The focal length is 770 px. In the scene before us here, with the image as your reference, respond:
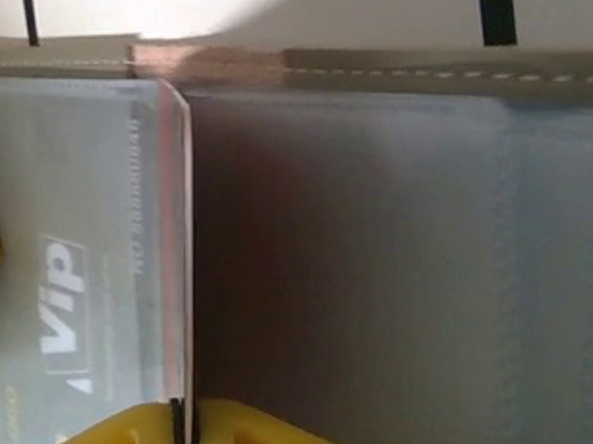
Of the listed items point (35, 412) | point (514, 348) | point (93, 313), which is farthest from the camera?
point (35, 412)

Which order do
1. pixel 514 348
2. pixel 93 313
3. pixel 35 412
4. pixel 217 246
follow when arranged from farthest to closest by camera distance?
pixel 35 412, pixel 93 313, pixel 217 246, pixel 514 348

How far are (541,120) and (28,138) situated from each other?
0.100m

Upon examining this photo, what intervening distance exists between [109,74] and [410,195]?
0.204 ft

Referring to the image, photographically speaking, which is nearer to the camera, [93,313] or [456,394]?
[456,394]

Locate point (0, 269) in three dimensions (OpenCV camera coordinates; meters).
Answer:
(-0.066, 0.011, 0.164)

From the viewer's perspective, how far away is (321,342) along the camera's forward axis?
0.109 metres

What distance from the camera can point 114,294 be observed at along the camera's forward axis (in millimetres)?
137

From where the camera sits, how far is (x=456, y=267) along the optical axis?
9.4 cm

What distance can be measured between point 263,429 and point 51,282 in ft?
0.266

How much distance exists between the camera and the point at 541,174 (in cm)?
8.7

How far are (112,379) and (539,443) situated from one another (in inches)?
3.09

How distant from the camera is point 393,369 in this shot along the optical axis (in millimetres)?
102

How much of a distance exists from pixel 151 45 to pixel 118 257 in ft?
0.125

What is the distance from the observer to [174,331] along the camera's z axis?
12.8 centimetres

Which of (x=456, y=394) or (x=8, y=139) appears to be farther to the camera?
(x=8, y=139)

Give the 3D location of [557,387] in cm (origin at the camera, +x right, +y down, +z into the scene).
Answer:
(2.8, 1.8, 9.0)

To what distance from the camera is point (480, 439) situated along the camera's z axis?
9.7 cm

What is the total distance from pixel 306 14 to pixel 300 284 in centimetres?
3.8

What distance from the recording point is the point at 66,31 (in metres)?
0.144

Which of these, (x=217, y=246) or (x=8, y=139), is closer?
(x=217, y=246)

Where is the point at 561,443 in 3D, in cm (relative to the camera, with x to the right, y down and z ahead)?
(2.8, 2.4, 9.0)

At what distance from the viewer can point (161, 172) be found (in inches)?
4.89
